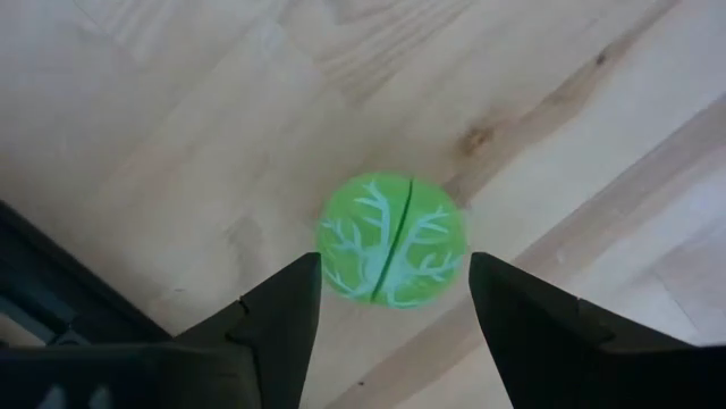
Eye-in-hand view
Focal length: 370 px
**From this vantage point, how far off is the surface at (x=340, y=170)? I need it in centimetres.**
Somewhere near 15 centimetres.

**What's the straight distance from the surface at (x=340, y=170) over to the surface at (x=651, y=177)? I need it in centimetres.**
Roughly 13 centimetres in a straight line.

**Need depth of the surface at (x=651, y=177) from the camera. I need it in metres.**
0.15 metres, roughly.

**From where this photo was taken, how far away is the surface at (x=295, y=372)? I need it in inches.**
Its depth is about 3 inches.

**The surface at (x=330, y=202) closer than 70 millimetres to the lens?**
No

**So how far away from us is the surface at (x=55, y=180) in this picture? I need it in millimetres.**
About 147 millimetres.

